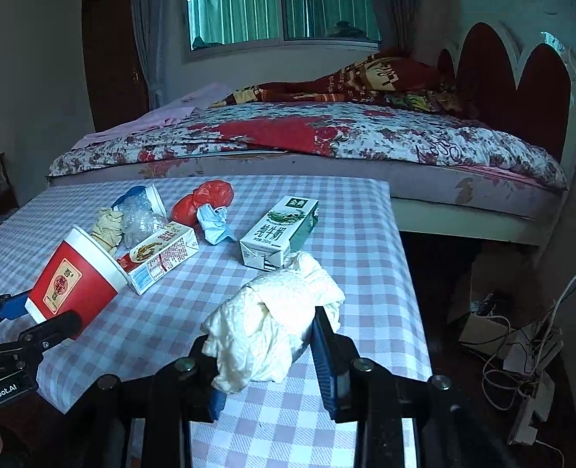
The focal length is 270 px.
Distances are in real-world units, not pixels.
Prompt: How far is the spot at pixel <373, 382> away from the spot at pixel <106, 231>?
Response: Looks like 0.410 m.

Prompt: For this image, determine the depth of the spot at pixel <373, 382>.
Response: Estimated at 0.065 m.

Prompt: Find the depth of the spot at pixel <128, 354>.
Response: Its depth is about 0.207 m.

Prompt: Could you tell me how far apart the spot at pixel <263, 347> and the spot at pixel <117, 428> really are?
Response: About 0.058 m.

